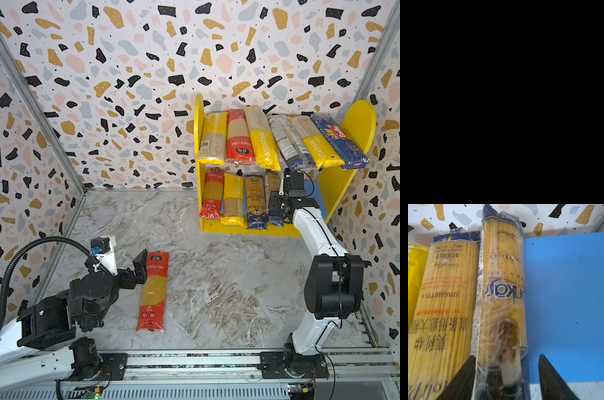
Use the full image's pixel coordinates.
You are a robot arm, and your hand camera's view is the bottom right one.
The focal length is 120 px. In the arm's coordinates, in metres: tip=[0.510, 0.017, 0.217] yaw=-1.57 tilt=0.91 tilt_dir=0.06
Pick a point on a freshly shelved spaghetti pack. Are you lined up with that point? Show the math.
Freshly shelved spaghetti pack: pixel (501, 271)
Where the gripper would land if lowered straight down: (507, 360)
Gap right in the picture ~ -0.007 m
Gap up in the picture ~ 0.090 m
Picture right, in the arm's axes = (cos(yaw), sin(yaw)) = (cos(-1.57), sin(-1.57)) = (0.001, -1.000)
Picture up, in the arm's axes = (-sin(yaw), cos(yaw)) = (1.000, 0.001)
Move = gap right * picture right + gap up * picture up = -0.007 * (0.001, -1.000) + 0.090 * (1.000, 0.001) = (0.090, 0.007) m
Goal = tip + move = (0.510, 0.017) + (0.090, 0.007) = (0.600, 0.024) m
Distance to move = sqrt(0.090**2 + 0.007**2) = 0.090 m
Lined up (within 0.02 m)? 0.090 >= 0.02, so no
